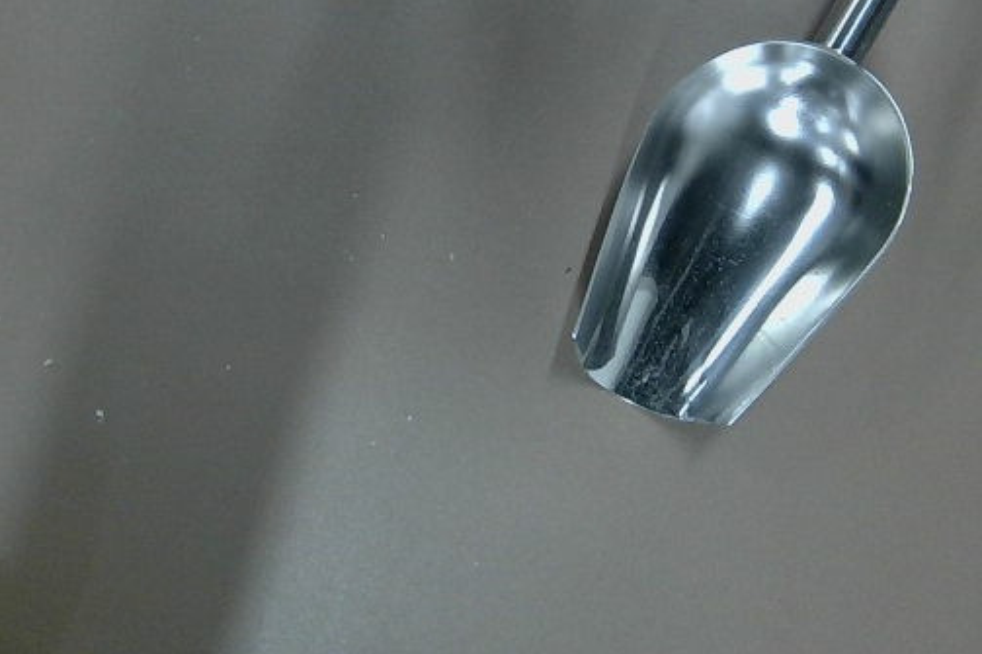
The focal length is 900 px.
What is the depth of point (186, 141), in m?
0.339
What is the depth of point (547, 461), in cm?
34.9
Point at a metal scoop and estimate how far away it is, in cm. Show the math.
Location: (764, 190)
Endpoints: (730, 52), (906, 200)
Span in the image = √((906 - 730)² + (200 - 52)²) = 230 px
True span ≈ 8.2 cm
Distance from the camera = focal length · true span / span in the image = 900 · 8.2 / 230 = 32.1 cm
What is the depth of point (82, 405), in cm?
33.3
